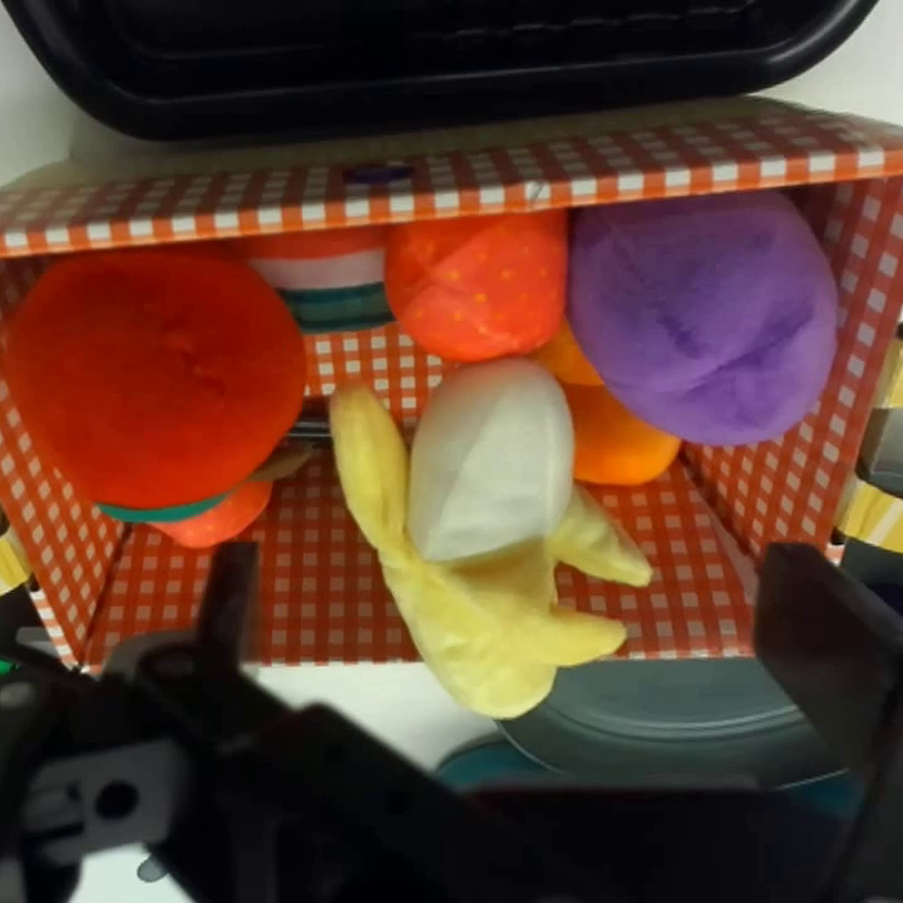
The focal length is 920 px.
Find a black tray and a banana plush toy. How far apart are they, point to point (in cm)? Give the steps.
Black tray: at (174, 67), depth ≈ 28.1 cm
Banana plush toy: at (498, 637), depth ≈ 26.4 cm
Difference across the image ≈ 19.6 cm
Depth difference = 28.1 − 26.4 = 1.7 cm
Distance = √(difference across the image² + depth difference²) = √(19.6² + 1.7²) = 19.7 cm
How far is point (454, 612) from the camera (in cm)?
26.4
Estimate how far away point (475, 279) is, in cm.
23.9
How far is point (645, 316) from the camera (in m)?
0.237
